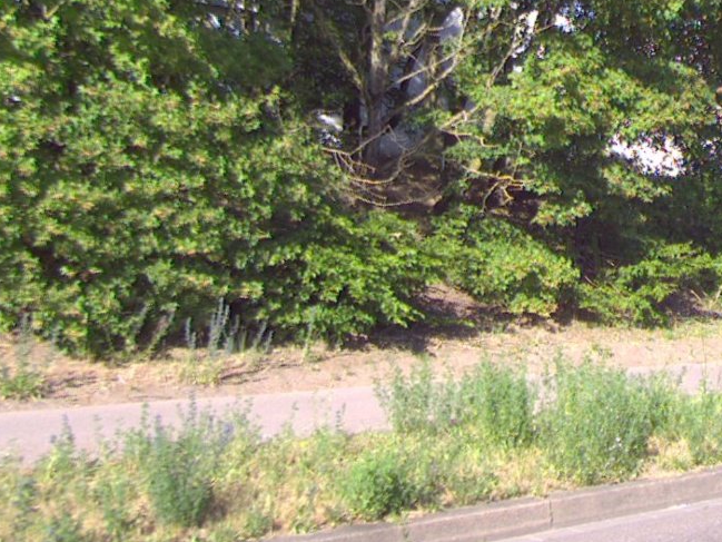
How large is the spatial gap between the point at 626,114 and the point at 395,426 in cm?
617

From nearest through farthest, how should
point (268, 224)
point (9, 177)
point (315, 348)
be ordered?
1. point (9, 177)
2. point (315, 348)
3. point (268, 224)

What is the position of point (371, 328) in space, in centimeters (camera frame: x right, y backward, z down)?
(14, -1162, 58)

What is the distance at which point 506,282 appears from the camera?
12793 millimetres

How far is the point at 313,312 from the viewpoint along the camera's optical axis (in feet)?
34.9

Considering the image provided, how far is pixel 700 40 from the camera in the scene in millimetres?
16230

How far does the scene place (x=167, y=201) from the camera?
10.5m

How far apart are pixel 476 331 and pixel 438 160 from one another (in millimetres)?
3151

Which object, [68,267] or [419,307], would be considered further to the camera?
[419,307]

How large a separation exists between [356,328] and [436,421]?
430 cm

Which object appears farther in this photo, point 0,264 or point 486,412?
point 0,264

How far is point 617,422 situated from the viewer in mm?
6820

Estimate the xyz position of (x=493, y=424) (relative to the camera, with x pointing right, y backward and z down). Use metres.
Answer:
(0.88, -7.18, 0.97)

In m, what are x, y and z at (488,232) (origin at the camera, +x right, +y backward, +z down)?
(1.63, -13.91, -0.47)

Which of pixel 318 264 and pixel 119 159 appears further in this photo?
pixel 318 264

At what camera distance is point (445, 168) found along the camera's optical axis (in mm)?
14802

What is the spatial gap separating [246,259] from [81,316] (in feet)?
4.96

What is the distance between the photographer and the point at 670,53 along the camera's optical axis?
15.3 metres

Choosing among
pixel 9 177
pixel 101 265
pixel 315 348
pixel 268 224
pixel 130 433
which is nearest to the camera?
pixel 130 433

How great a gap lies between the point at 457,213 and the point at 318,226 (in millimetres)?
4292

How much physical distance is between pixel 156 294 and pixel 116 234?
0.73 metres

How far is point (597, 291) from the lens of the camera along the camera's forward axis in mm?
13765

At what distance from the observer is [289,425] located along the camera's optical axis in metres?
7.31
